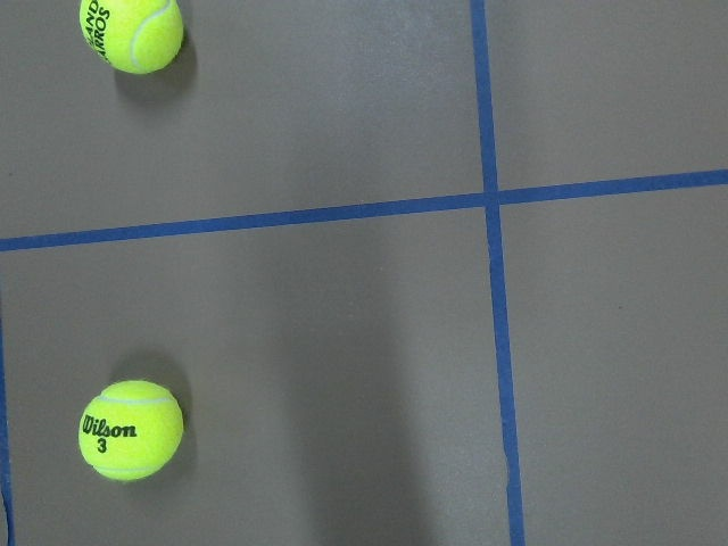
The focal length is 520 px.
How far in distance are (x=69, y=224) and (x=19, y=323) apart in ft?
0.30

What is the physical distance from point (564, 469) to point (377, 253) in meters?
0.20

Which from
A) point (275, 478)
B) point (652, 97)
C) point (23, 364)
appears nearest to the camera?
point (652, 97)

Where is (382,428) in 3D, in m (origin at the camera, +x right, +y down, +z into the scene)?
(0.014, 0.117, 0.389)

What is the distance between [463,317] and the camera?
0.38 metres

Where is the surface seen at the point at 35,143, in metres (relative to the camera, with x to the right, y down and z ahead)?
(-0.267, -0.104, 0.426)

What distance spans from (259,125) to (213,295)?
0.443ft

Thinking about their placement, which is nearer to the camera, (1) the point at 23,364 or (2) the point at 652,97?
(2) the point at 652,97

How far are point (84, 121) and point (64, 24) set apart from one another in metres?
0.08

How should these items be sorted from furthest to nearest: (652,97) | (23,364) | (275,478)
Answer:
(23,364)
(275,478)
(652,97)

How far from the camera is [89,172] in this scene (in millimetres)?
420

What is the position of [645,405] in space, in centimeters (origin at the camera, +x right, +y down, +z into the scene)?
(19.6, 9.4, 36.5)

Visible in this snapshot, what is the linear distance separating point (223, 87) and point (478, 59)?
193 millimetres

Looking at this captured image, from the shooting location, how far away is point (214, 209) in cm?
40.6

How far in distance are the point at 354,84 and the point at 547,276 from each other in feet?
0.66

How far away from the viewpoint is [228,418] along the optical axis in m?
0.40

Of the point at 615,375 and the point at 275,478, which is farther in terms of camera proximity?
the point at 275,478

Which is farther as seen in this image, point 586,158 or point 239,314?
point 239,314

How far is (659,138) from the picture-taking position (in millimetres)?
365

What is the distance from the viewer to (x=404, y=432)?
0.39 meters

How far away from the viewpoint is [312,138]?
0.40 metres

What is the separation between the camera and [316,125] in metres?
0.40

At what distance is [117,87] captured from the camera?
41.7cm
